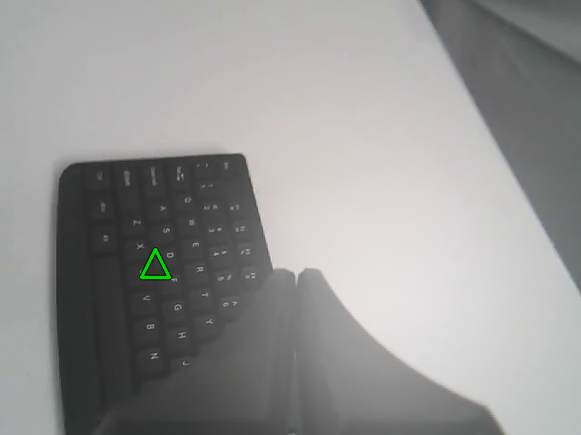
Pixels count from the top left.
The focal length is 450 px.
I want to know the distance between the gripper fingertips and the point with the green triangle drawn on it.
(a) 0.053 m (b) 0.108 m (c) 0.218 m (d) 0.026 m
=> (c) 0.218 m
